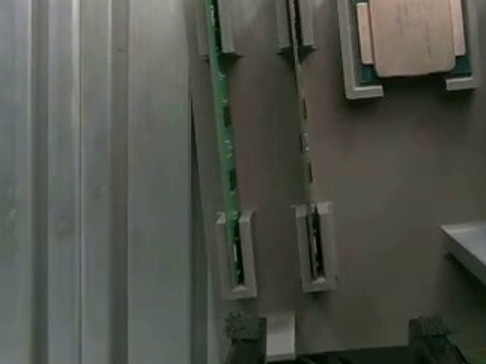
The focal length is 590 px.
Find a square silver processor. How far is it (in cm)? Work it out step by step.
Location: (411, 20)
Edge pixels: (358, 34), (463, 23)
Size in pixels = √((463 − 358)² + (34 − 23)²) = 106 px
Physical size ≈ 5.0 cm
Depth = focal length × physical size / size in pixels = 590 × 5.0 / 106 = 27.8 cm
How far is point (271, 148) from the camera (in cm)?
28.7
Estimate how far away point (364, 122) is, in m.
0.29
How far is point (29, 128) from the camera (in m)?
0.29
